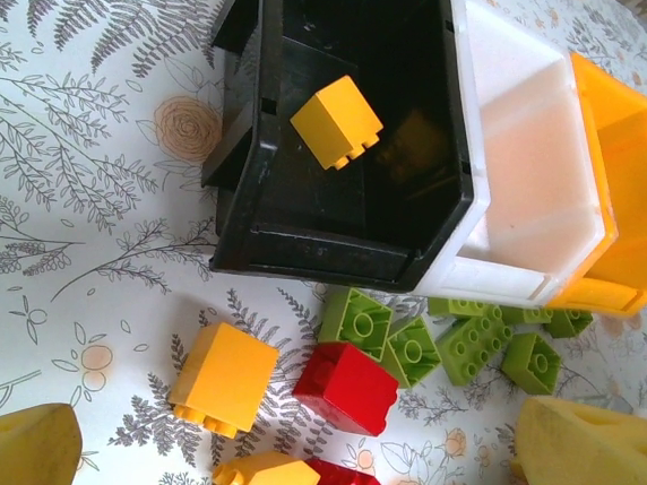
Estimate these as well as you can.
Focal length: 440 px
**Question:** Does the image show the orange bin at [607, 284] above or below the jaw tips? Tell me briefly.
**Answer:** The orange bin at [607, 284] appears above the jaw tips in the image.

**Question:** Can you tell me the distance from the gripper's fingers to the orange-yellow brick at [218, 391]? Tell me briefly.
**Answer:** roughly 10.0 centimeters

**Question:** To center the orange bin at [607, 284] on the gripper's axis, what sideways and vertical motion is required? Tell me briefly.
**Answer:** The gripper should go 24.0 centimeters right and 9.0 centimeters down.

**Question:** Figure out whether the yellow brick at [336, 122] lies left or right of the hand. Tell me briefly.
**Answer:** Right, judging by the image.

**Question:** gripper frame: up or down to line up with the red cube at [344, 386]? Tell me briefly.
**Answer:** It's down.

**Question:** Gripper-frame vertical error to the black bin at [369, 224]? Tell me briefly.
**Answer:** The gripper should go 3.1 centimeters down.

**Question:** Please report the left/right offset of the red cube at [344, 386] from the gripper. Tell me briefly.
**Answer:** My estimate is 2.5 centimeters right.

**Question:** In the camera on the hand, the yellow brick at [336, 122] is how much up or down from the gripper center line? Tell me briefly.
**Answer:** Approximately 3.2 centimeters up.

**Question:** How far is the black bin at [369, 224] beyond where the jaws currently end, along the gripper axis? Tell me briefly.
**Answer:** That'd be 19.3 centimeters.

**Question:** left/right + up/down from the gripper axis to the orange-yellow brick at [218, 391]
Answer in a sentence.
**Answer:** It's 3.2 centimeters left and 6.0 centimeters down in the gripper's frame.

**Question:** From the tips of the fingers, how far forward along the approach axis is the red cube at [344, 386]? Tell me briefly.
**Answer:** Approx. 9.9 centimeters.

